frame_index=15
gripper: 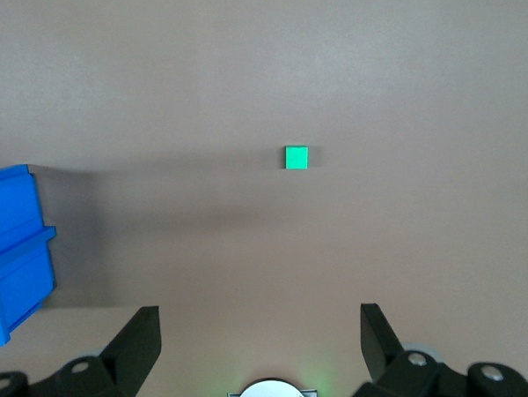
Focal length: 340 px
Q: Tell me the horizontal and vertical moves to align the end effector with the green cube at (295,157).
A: Right 3.5cm, then up 6.1cm.
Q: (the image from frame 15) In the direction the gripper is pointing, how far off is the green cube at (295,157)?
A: About 40.8cm.
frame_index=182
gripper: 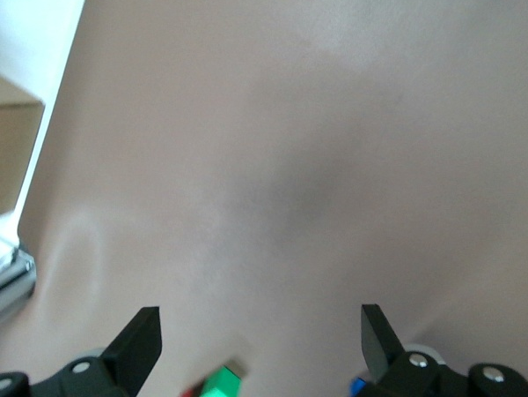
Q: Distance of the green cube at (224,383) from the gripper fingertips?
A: About 36.9cm.
